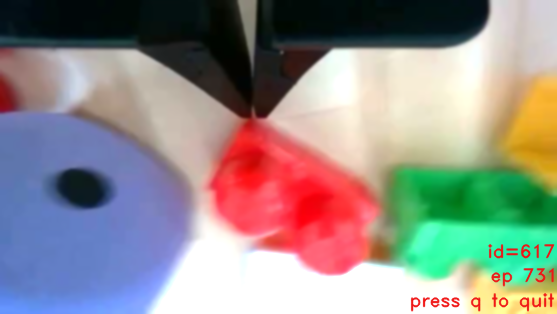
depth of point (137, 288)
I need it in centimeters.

8.3 centimeters

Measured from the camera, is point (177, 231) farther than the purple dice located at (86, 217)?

Yes

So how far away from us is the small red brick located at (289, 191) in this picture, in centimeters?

10.2 centimeters

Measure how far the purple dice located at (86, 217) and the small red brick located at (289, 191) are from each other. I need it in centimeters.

6.5 centimeters

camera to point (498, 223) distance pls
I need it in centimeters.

9.5 centimeters

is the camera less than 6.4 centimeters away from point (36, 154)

No

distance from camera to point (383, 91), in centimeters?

10.8 centimeters

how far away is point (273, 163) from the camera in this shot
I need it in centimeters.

9.9 centimeters

